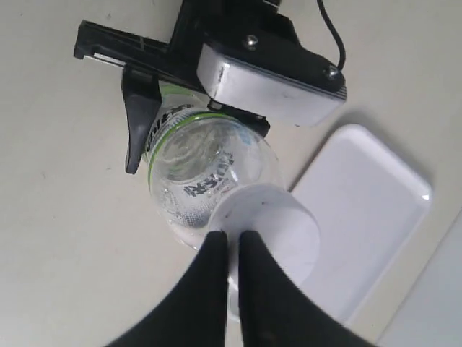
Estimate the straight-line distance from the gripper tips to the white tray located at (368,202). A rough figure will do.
329 millimeters
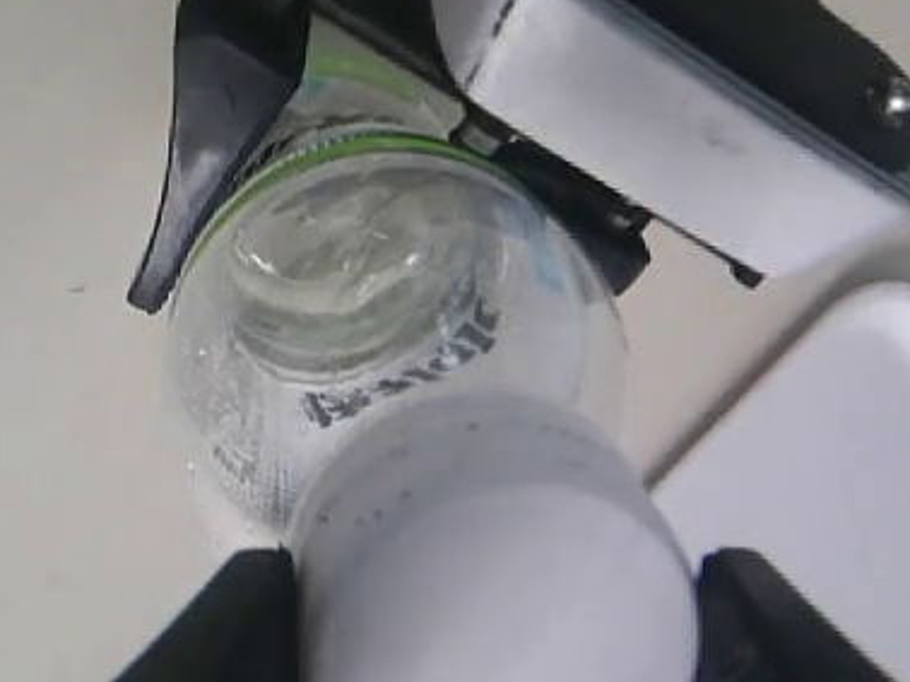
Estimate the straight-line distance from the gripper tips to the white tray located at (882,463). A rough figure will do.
312 millimeters
